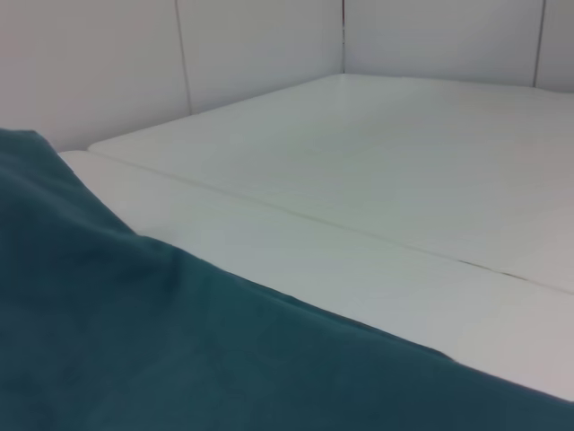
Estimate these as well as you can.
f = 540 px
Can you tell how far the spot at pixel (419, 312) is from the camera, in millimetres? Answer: 341 mm
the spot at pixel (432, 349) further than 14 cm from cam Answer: yes
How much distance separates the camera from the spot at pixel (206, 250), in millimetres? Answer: 441 mm
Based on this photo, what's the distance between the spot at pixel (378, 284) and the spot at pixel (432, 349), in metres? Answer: 0.078 m
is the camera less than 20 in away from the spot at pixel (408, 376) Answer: yes
